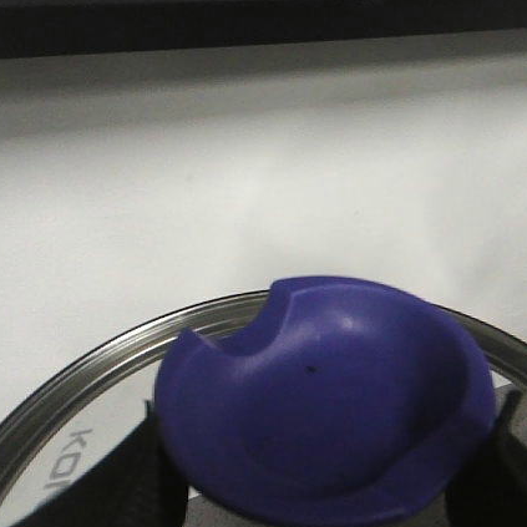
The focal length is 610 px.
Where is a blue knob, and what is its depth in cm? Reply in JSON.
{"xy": [337, 414], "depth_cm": 11.4}
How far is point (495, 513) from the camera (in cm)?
8.9
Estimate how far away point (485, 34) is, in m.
0.37
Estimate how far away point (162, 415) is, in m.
0.10
